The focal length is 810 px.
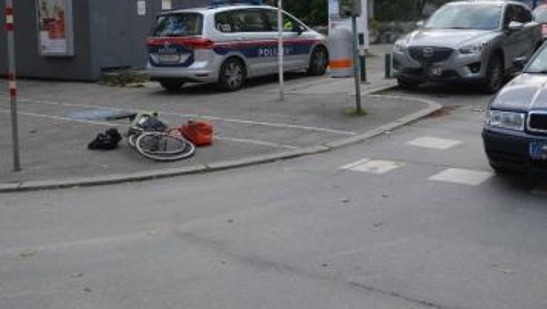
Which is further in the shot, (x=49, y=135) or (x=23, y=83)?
(x=23, y=83)

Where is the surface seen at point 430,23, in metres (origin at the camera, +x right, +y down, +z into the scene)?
(3.10, -2.58, 15.85)

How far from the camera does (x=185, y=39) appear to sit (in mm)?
15829

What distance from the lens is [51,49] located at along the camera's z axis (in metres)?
20.2

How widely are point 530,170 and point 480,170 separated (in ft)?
3.89

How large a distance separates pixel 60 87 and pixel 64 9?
216 cm

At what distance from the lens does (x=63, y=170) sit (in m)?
9.54

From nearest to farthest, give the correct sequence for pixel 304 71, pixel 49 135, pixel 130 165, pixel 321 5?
1. pixel 130 165
2. pixel 49 135
3. pixel 304 71
4. pixel 321 5

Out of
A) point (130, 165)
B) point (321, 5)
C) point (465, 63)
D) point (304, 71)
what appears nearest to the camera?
point (130, 165)

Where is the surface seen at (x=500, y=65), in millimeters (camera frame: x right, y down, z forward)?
(4306, -1695, 15156)

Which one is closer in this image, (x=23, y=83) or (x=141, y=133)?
(x=141, y=133)

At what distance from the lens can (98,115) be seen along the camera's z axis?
1344 cm

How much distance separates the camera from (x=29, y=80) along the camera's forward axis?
828 inches

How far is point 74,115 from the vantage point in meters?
13.8

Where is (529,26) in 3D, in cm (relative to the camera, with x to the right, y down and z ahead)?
(528, -263, 1641)

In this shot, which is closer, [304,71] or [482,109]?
[482,109]

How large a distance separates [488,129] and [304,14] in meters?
27.6

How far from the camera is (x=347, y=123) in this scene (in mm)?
12023

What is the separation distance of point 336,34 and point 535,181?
764 centimetres

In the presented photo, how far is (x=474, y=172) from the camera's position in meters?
8.55

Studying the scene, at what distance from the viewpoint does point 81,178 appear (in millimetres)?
9128

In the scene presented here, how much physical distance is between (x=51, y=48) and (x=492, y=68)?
1095 centimetres

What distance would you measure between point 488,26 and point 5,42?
1313cm
